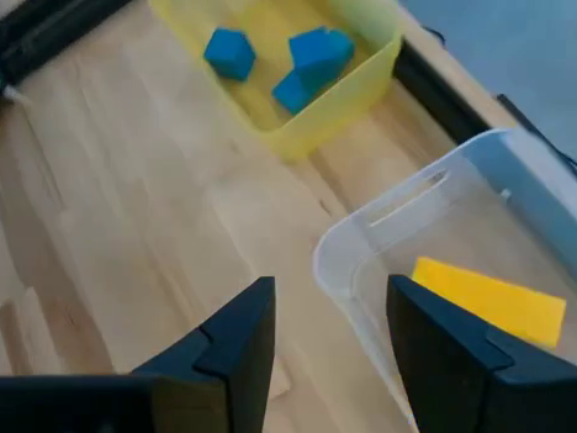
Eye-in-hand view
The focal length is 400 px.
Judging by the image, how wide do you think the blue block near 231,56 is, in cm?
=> 4.0
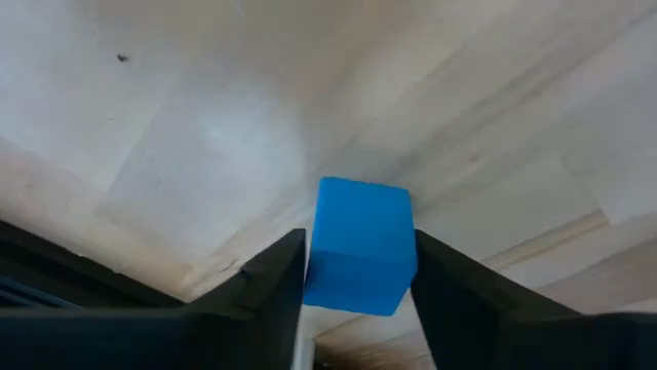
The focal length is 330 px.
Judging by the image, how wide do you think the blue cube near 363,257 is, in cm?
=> 2.8
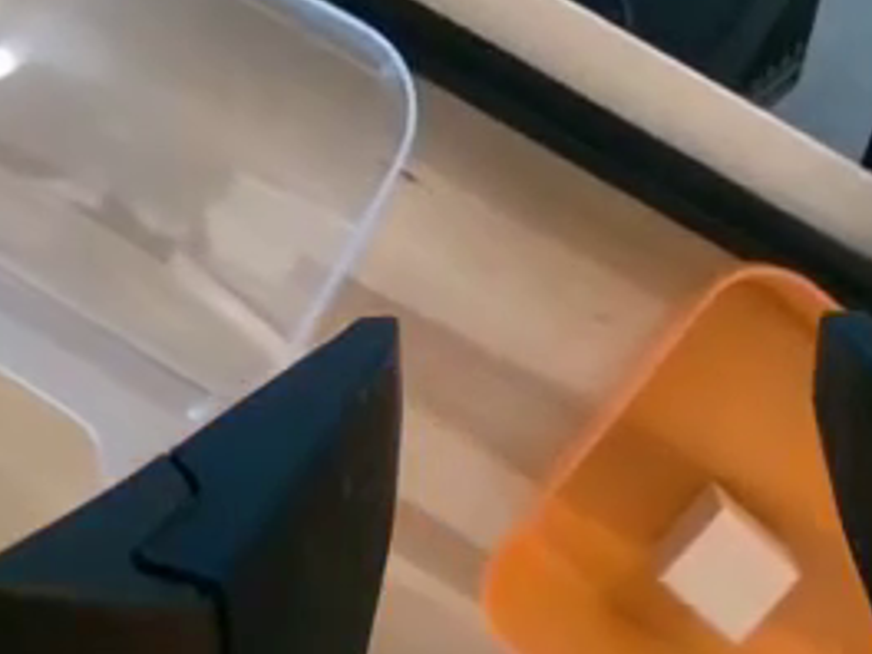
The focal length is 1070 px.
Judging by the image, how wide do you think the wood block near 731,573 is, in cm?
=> 3.8
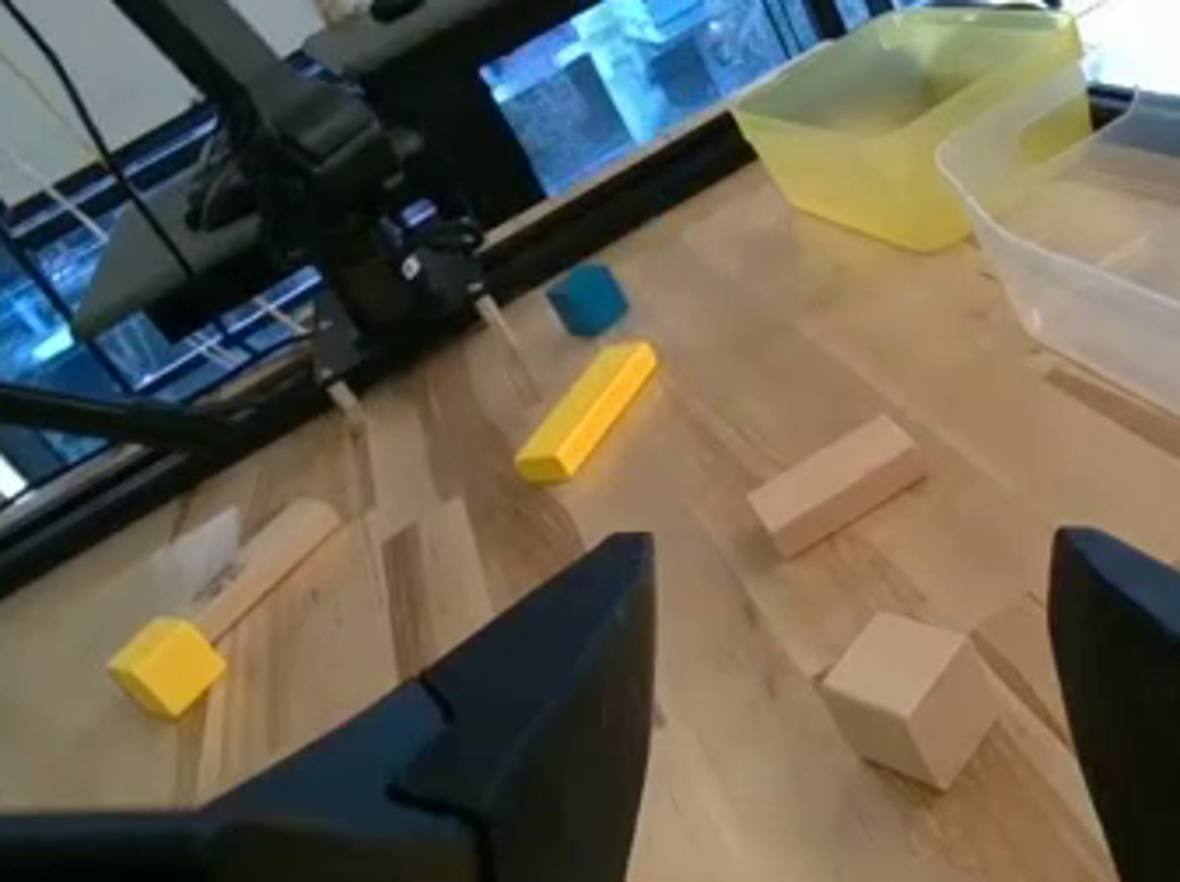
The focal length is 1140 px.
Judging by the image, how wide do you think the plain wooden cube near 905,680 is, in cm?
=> 4.1
